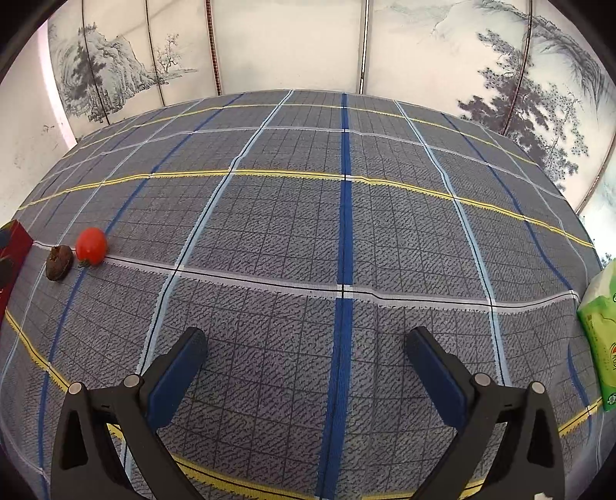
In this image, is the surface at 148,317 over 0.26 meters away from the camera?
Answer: no
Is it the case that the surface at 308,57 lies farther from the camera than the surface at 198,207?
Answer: yes
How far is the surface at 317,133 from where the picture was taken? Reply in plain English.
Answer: Looking through the camera, the surface at 317,133 is about 0.248 meters away.
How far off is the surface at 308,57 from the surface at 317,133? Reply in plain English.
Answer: The surface at 317,133 and the surface at 308,57 are 0.565 meters apart.
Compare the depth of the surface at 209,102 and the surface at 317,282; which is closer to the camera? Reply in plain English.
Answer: Measured from the camera, the closer of the surface at 209,102 and the surface at 317,282 is the surface at 317,282.
